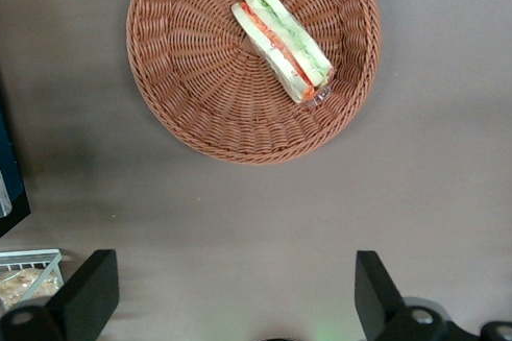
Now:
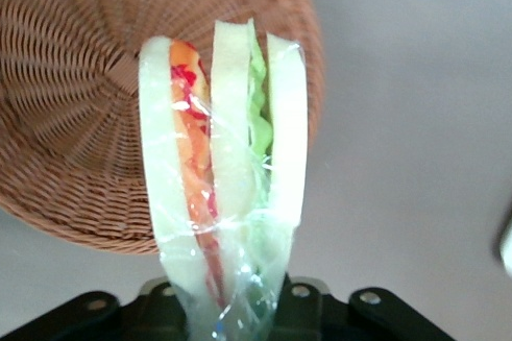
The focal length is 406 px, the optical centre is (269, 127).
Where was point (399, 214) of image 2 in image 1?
[459, 98]
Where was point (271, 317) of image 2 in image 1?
on the gripper
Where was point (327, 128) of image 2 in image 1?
[388, 46]
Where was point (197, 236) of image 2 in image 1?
moved
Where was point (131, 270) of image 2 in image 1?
[277, 192]
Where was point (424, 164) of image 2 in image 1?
[465, 54]
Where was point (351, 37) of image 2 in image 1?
out of view
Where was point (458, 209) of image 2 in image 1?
[503, 82]
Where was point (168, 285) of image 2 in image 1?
on the gripper
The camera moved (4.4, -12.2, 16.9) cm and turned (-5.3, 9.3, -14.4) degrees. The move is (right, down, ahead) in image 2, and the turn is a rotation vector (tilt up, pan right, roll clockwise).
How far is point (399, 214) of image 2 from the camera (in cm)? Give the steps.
Match in image 1: (459, 98)
Lens distortion: small
Without the rotation = (459, 98) rotated by (5.3, -9.3, 14.4) degrees = (391, 101)
Disparity in y = 101 - 214 = -113 px
Pixels from centre = 101 - 127 = -26 px
Depth = (focal length * move down - pixels from centre * move ahead) / disparity = (406 * (-12.2) - (-26) * 16.9) / (-113) = (-4953.2 - (-439.4)) / (-113) = -4513.8 / (-113) = 39.9 cm
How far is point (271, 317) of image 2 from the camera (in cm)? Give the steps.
Match in image 1: it moves with the camera, so can't triangulate
Depth by eye ~ 10.2 cm
